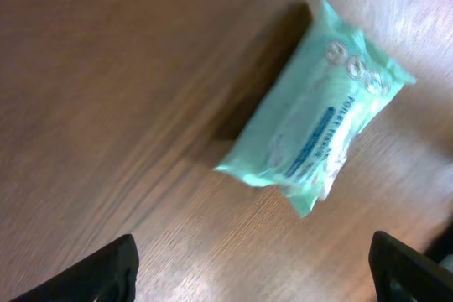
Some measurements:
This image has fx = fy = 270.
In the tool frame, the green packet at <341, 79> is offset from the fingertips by 4.9cm to the right, 4.1cm up and 8.6cm forward.
